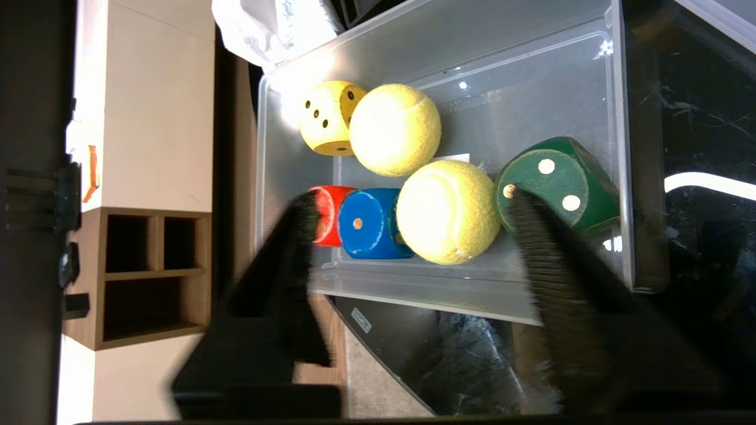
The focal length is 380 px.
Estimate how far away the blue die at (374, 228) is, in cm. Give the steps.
True span ~ 4.9 cm
Edge pixels: (372, 188), (377, 259)
Span in the image = sqrt((377 - 372)**2 + (259 - 188)**2) = 71 px
Depth = focal length * true span / span in the image = 380 * 4.9 / 71 = 26.2 cm
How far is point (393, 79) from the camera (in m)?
0.305
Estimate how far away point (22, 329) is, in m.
1.000
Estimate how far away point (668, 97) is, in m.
0.200
